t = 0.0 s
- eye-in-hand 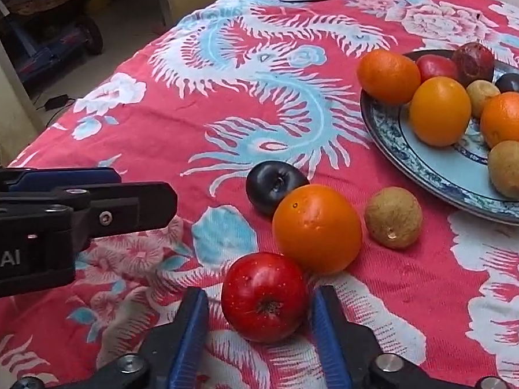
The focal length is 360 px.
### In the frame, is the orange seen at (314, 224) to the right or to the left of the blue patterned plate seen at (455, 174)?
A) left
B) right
A

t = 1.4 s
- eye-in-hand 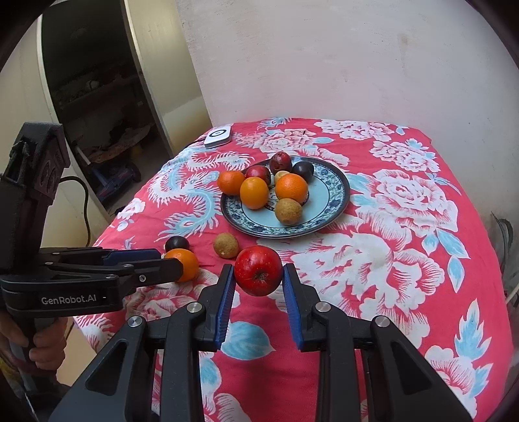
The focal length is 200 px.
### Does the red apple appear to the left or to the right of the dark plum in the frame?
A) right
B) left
A

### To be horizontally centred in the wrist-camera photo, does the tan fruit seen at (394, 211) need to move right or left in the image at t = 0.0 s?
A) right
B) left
B

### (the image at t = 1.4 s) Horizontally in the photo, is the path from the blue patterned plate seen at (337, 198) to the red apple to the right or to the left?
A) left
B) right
A

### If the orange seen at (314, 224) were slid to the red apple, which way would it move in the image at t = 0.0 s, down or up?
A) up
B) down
B

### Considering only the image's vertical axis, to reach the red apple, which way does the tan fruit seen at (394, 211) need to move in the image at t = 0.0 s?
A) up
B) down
B

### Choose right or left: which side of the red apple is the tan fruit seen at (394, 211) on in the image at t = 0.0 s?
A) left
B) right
B

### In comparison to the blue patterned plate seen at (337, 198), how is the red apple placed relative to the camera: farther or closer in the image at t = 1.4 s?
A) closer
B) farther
A

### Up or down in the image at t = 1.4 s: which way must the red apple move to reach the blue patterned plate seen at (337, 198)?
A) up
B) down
A

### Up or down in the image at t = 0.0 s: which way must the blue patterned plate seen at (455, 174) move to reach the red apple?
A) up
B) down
B

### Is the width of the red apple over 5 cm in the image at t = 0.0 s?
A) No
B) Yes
A

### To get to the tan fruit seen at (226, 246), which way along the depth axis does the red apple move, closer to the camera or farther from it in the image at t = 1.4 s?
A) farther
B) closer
A

